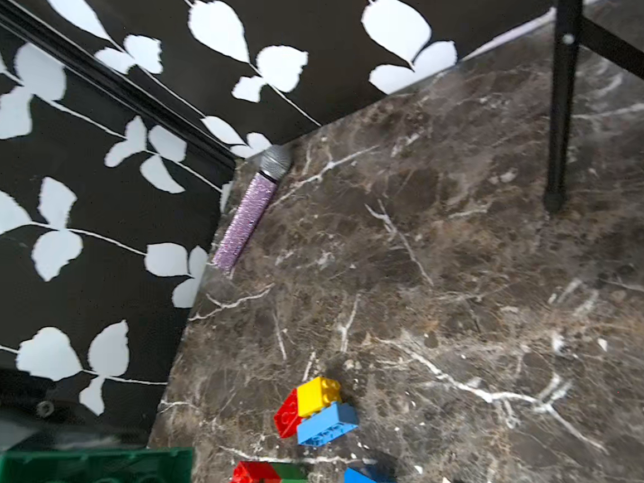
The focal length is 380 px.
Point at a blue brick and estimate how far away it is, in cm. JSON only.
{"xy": [332, 422], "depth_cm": 39.2}
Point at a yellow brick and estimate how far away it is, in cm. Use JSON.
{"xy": [317, 392], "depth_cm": 42.1}
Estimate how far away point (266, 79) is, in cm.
64.5
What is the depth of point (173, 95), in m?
0.751
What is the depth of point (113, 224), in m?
0.754
